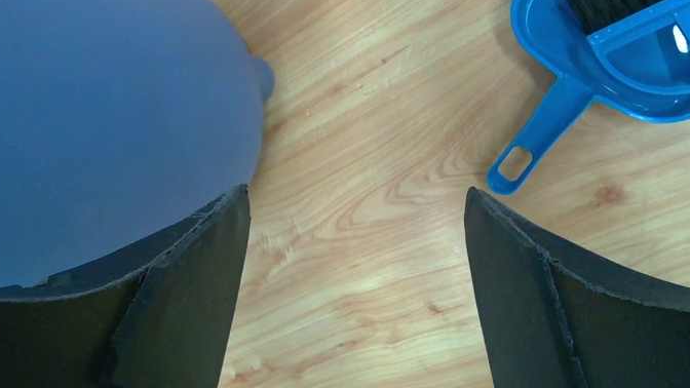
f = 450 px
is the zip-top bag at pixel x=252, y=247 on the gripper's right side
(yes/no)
zip-top bag not visible
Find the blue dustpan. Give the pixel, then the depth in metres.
x=545, y=6, 0.25 metres
